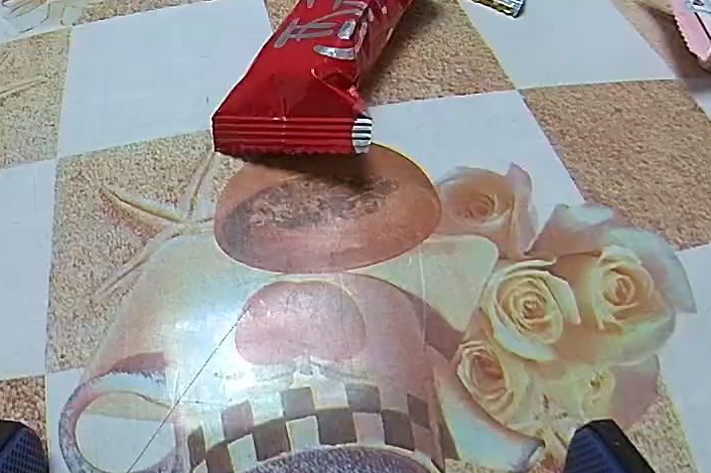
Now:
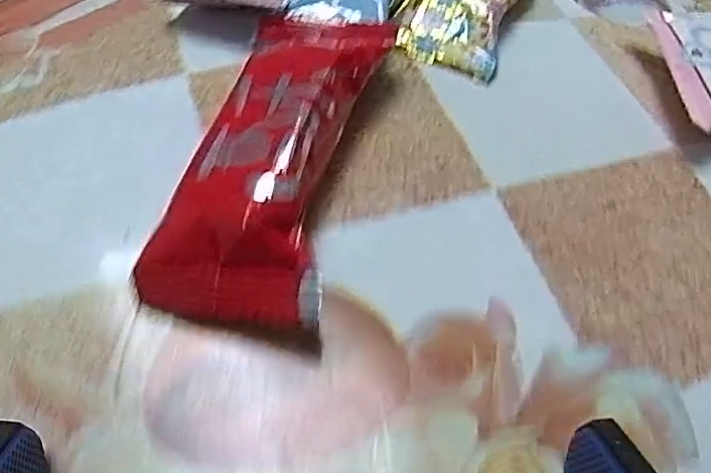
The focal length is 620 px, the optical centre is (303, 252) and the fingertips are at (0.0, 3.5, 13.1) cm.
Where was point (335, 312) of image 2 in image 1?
[381, 156]
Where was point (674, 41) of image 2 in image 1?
out of view
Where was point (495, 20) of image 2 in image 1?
out of view
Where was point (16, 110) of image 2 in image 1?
[112, 12]
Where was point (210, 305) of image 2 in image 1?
[277, 143]
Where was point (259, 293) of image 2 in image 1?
[319, 134]
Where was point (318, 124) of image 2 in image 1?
[373, 18]
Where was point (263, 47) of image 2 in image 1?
out of view
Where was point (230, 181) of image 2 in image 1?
[299, 48]
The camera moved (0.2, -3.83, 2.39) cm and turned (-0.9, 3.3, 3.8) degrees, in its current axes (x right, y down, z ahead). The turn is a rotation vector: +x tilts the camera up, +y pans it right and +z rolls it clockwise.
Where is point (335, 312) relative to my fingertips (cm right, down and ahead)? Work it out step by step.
Same point in image 1: (381, 156)
Lens distortion: small
Corrected for the turn = (381, 156) rotated by (0.9, -3.3, -3.8) degrees = (338, 143)
Shift in y = 143 − 312 = -169 px
Pixels from centre = 143 − 252 = -109 px
Depth = (focal length × move down − pixels from centre × move ahead) ÷ shift = (620 × (-3.83) − (-109) × 2.39) ÷ (-169) = (-2374.6 − (-260.51)) ÷ (-169) = -2114.09 ÷ (-169) = 12.5 cm
Right of the camera = (x − centre x) × depth ÷ focal length = (335 − 303) × 12.5 ÷ 620 = 0.6 cm
Down from the camera = (y − centre y) × depth ÷ focal length = (312 − 252) × 12.5 ÷ 620 = 1.2 cm
Offset = (right, down, depth) − fingertips = (0.6, 1.2, 12.5) − (0.0, 3.5, 13.1) = (0.6, -2.3, -0.6) cm
Would the fingertips close on that exact spot? no
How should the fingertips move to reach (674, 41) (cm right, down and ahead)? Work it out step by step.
Same point in image 1: out of view, so can't triangulate
Depth by eye ≈ 16.1 cm
Right of the camera ≈ 11.6 cm
Down from the camera ≈ -6.6 cm
Offset = (right, down, depth) − fingertips = (11.6, -6.6, 16.1) − (0.0, 3.5, 13.1) = (11.6, -10.1, 3.0) cm
Would the fingertips close on that exact spot? no
